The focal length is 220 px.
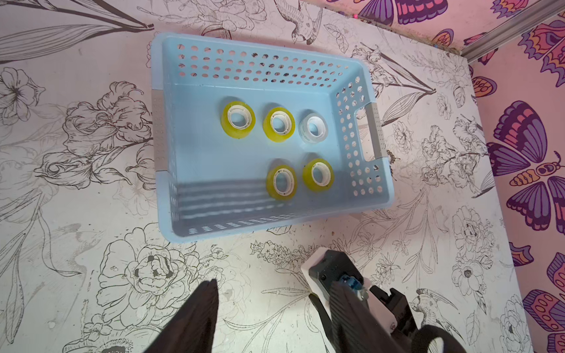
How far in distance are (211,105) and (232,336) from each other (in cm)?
29.1

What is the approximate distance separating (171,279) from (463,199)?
585 mm

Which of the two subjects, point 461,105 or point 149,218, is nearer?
point 149,218

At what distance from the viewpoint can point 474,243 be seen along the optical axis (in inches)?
19.26

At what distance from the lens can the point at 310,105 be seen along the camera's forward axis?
0.385 m

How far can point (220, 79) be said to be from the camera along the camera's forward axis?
31.4cm

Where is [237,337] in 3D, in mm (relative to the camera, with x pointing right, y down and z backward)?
(-57, 190, -285)

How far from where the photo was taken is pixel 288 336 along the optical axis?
0.309 metres

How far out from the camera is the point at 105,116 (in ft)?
0.878

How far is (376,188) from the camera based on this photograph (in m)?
0.329

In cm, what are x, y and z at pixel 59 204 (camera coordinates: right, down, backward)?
(-24.7, 2.9, -23.7)

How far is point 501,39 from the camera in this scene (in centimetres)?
56.3

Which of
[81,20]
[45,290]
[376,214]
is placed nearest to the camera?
[45,290]

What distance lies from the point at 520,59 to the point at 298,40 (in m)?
0.562

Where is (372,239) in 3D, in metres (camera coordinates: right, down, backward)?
(0.153, 0.100, -0.389)

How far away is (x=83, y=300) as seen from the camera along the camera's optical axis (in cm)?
23.3

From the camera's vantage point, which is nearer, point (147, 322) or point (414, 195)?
point (147, 322)

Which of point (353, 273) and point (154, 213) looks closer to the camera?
point (353, 273)

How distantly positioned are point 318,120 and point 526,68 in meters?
0.562

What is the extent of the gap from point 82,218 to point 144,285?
0.099 meters

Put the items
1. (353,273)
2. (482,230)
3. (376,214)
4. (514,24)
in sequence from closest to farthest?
1. (353,273)
2. (376,214)
3. (482,230)
4. (514,24)

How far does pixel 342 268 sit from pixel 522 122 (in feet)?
2.191

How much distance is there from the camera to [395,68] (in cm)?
49.2
